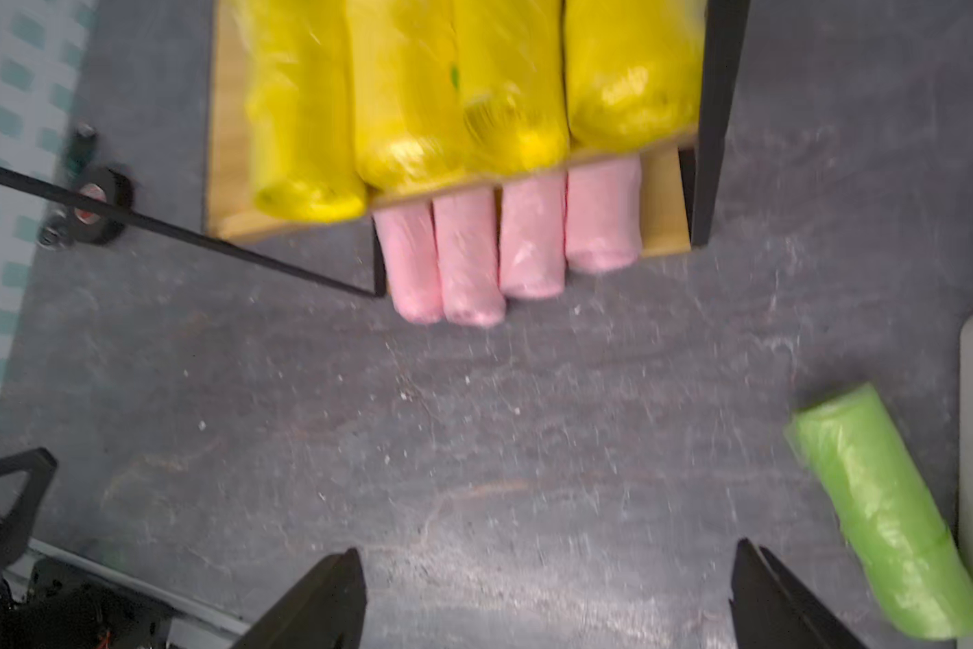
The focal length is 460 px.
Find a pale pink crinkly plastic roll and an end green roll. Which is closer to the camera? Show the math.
Pale pink crinkly plastic roll: at (530, 199), depth ≈ 35.3 cm
End green roll: at (845, 439), depth ≈ 28.6 cm
Depths: 28.6 < 35.3
Closer to the camera: end green roll
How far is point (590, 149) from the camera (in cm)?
21.7
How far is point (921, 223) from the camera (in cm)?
33.3
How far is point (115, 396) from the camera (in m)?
0.523
